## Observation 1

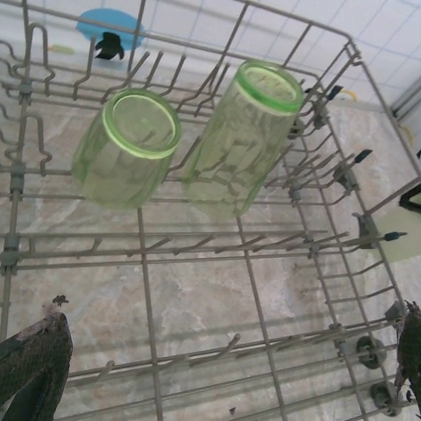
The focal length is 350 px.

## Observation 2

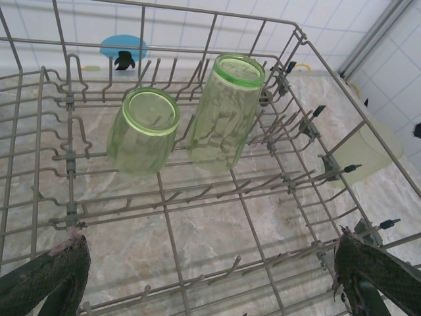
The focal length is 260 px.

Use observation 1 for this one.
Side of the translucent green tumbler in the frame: left.
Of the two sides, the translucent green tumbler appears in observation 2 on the left.
